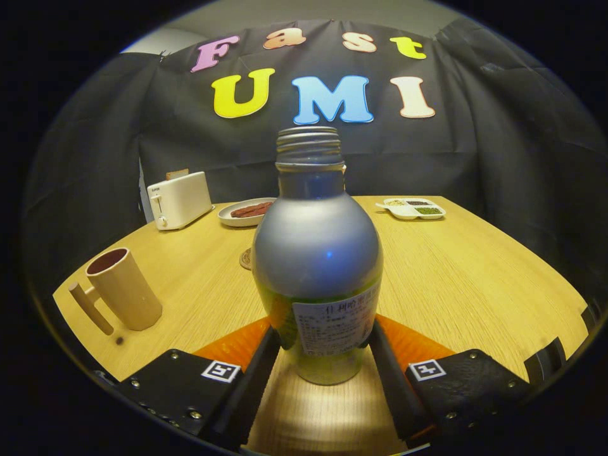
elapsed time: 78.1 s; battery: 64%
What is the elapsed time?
78.1 s
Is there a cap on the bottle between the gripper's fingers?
No, the bottle has no cap on it.
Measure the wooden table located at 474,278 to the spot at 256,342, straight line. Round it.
25cm
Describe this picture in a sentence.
A gripper holds an open silver metal bottle over a wooden table with a mug, a white toaster and some dishes, in front of a black backdrop with colourful letters.
